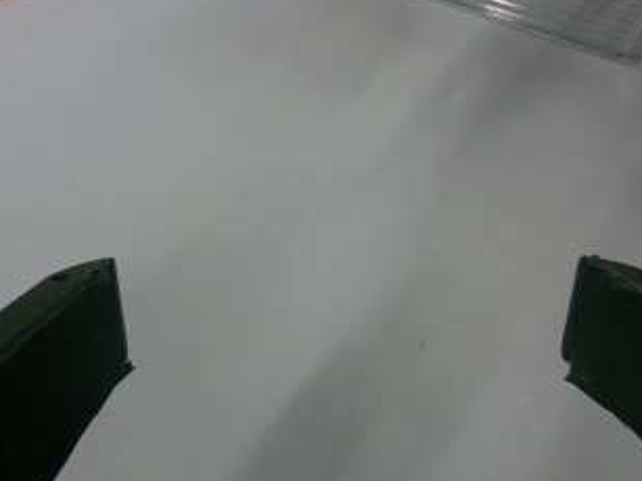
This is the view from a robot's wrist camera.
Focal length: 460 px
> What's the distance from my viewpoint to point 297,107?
The depth is 9.6 inches.
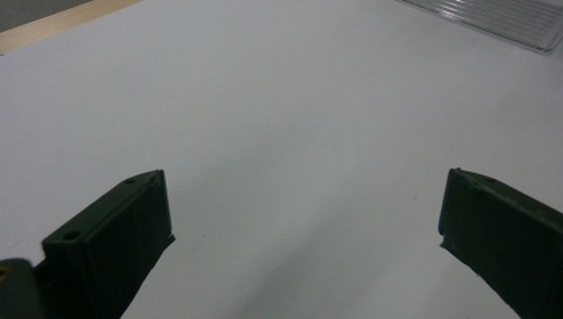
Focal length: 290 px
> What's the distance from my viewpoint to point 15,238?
The depth is 6.5 inches.
